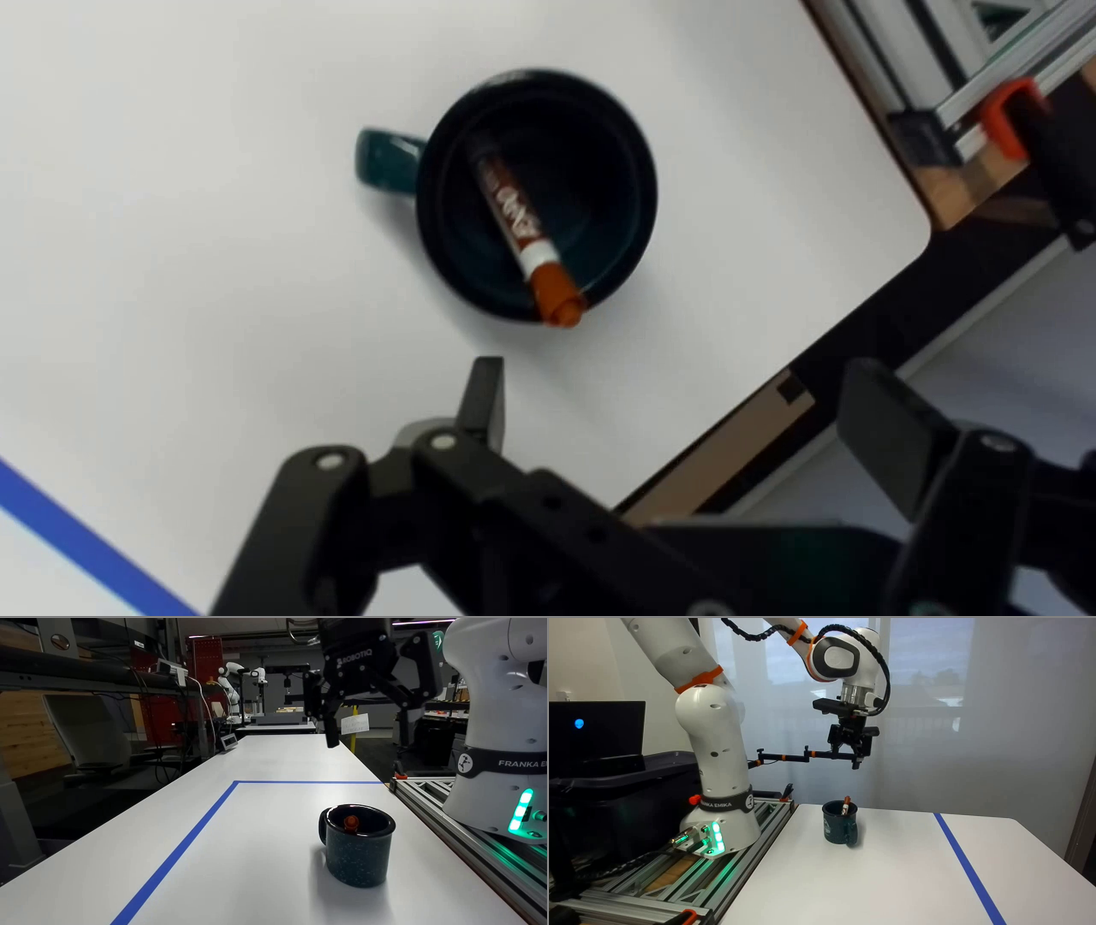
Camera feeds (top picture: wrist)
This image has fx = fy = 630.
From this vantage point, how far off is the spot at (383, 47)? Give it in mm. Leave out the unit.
321
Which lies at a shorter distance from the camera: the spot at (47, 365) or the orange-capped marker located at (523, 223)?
orange-capped marker located at (523, 223)
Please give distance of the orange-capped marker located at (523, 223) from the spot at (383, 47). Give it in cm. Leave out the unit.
12.8
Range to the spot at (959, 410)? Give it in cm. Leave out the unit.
116.0
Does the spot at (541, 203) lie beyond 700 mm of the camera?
no
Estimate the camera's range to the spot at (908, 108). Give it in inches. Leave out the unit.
13.8
